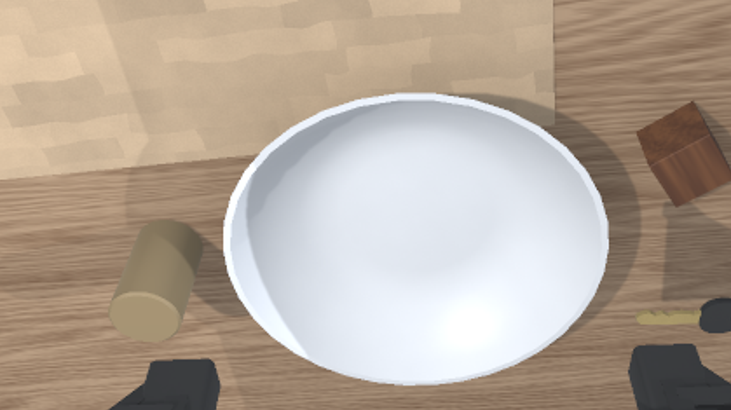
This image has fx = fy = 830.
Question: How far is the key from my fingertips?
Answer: 13.1 inches

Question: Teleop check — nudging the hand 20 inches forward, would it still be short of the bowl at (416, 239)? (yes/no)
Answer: No

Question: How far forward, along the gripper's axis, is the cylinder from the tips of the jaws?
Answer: 6.9 inches

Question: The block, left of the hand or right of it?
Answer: Right

